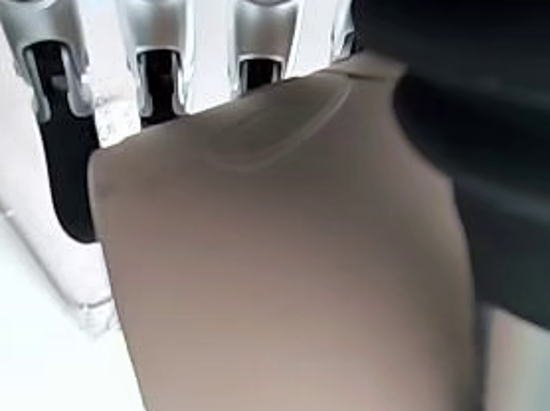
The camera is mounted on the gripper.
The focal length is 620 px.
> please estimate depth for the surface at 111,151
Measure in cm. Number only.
11.4
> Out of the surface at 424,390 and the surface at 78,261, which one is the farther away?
surface at 78,261
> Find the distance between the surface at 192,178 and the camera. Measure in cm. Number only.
10.0
